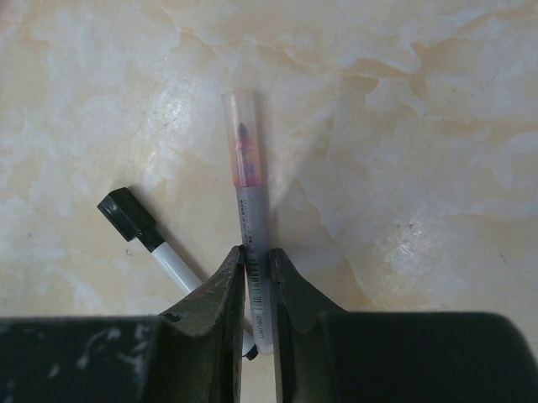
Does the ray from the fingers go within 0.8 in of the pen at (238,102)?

nope

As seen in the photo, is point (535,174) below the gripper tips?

nope

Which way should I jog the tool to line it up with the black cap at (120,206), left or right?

left

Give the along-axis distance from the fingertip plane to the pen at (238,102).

around 4 cm

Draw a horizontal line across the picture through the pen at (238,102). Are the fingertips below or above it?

below

